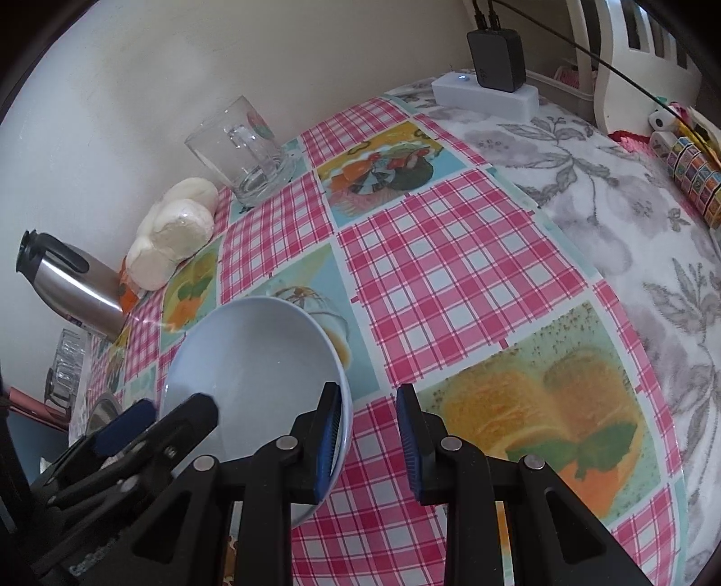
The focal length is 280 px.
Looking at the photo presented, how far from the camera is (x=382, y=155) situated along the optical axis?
229mm

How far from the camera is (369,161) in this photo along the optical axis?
0.23m

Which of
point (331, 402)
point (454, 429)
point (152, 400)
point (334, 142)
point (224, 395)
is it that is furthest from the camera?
point (334, 142)

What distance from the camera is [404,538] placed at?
10.5 cm

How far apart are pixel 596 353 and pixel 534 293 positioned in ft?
0.16

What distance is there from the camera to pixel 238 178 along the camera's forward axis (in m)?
0.26

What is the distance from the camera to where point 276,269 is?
214 millimetres

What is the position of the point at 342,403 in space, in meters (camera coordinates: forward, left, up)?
(0.109, 0.009, -0.035)

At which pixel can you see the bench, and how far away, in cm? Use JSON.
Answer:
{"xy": [451, 271], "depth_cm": 15.6}

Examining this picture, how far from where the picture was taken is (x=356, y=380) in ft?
0.50

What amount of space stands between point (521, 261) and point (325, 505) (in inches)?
7.00

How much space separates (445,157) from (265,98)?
311 mm

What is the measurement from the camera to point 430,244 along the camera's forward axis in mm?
167

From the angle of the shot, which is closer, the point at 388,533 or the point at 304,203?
the point at 388,533

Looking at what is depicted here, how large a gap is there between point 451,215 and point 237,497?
0.19 meters

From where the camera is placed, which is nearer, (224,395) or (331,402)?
(331,402)

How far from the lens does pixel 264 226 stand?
251 mm

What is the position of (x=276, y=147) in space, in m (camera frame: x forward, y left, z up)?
(0.251, 0.097, 0.186)
